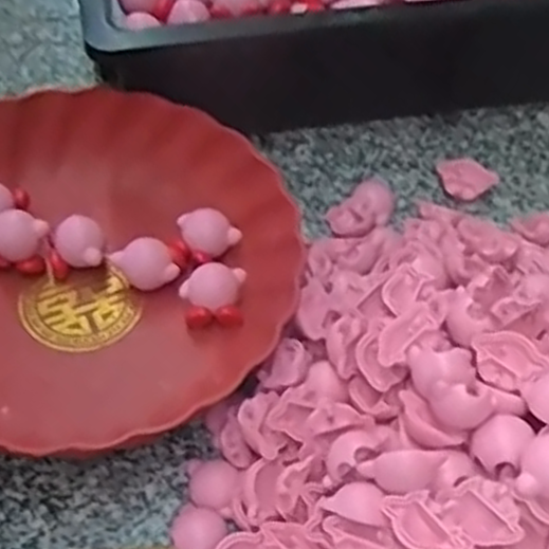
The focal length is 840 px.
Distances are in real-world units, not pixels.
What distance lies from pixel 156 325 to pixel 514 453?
0.700 feet

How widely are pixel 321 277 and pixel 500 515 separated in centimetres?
17.4

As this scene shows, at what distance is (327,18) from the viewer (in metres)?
0.50

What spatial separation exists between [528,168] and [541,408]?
240 millimetres

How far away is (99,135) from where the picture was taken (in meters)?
0.53

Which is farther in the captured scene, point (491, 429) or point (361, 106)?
point (361, 106)

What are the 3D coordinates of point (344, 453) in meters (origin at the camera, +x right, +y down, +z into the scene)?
(0.032, 0.081, 0.373)

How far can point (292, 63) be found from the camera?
1.741ft

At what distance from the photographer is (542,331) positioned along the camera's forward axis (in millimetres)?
420

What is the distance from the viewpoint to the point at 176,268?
18.88 inches

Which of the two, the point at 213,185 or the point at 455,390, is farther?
the point at 213,185

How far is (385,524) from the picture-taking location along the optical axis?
352 mm

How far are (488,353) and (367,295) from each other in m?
0.08

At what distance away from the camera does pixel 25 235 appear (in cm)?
48.2

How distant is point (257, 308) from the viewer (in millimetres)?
477

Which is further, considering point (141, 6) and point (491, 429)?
point (141, 6)

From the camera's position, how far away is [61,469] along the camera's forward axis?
1.376 feet

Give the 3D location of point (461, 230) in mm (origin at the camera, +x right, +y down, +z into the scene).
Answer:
(108, -24, 498)

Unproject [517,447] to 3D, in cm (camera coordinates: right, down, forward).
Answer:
(10.7, 7.6, 36.4)

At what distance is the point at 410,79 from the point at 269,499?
0.996ft

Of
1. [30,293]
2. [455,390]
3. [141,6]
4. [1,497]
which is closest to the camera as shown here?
[455,390]

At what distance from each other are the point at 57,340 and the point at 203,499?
0.13m

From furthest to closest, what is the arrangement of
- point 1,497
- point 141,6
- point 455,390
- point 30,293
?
1. point 141,6
2. point 30,293
3. point 1,497
4. point 455,390
